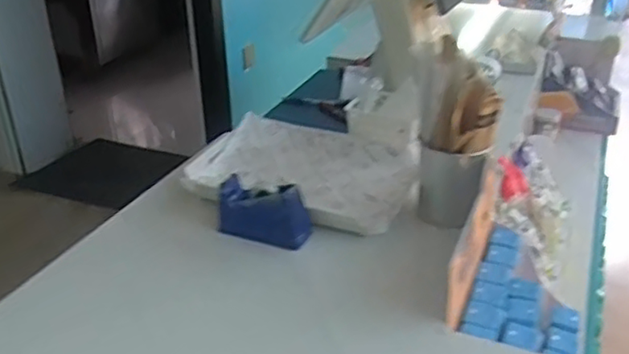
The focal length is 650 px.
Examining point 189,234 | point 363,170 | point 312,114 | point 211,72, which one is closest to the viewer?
point 189,234

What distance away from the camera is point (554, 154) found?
1704mm

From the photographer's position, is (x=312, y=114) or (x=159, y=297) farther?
(x=312, y=114)

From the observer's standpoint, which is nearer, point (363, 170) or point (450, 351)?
point (450, 351)

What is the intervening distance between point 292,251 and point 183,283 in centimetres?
16.7

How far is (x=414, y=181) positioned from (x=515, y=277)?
0.225m

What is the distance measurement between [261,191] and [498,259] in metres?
0.390

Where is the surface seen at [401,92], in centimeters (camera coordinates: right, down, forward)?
(17.0, -16.5, 126.0)

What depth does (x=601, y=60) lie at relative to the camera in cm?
200.9

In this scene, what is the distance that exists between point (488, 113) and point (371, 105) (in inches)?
14.27

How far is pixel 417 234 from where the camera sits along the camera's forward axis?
1.004m

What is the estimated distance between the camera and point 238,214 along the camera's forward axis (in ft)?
3.282

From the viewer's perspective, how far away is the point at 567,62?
205.3 centimetres

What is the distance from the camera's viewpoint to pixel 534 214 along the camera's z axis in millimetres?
1228

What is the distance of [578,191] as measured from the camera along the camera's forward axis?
1692 millimetres

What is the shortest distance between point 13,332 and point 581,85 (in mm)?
1715

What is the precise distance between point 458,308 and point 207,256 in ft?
1.265

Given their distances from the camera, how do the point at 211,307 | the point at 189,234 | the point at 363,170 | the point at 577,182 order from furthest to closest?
the point at 577,182 → the point at 363,170 → the point at 189,234 → the point at 211,307

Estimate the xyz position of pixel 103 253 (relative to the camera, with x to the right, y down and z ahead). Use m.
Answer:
(-0.318, 0.116, 0.974)

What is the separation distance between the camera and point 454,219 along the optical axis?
1.039 m

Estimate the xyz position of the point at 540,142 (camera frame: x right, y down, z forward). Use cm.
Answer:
(59.4, -9.2, 169.5)

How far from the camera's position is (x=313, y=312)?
860 millimetres

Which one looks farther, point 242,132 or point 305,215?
point 242,132
